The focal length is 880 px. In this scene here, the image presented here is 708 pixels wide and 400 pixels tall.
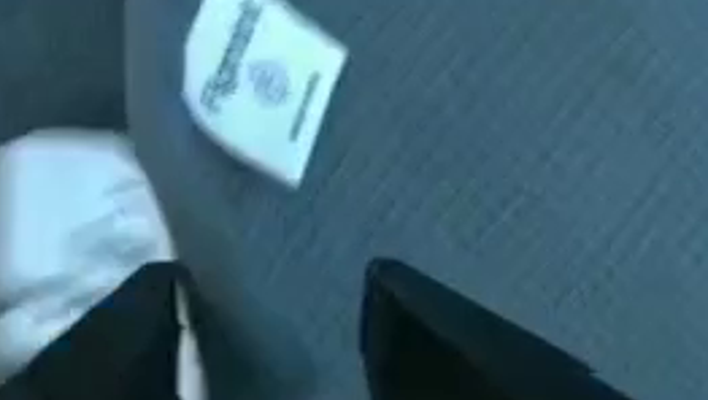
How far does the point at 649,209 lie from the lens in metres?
0.186

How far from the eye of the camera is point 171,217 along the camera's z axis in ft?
0.471

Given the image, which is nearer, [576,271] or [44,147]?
[44,147]

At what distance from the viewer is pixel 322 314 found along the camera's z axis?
164mm

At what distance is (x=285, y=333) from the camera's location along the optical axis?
0.523ft

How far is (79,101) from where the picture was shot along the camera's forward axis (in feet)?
0.449

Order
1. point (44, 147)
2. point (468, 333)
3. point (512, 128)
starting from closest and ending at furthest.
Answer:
point (468, 333) → point (44, 147) → point (512, 128)

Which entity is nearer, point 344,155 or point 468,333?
point 468,333

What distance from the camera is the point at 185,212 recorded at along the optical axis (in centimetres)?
14.4

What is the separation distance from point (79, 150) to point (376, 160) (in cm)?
5.4

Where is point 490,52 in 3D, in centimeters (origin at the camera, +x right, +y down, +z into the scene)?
(2.4, -2.7, 16.5)

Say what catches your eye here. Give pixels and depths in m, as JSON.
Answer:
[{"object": "white label", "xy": [258, 68], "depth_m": 0.145}]

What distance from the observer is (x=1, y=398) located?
66mm

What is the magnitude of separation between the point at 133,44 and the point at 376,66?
4.4 centimetres

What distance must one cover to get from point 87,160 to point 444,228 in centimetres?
6.8

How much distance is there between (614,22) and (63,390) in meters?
0.136

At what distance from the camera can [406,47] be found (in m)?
0.158

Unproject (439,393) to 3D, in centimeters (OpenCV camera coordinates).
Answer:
(0.7, 1.7, 8.4)
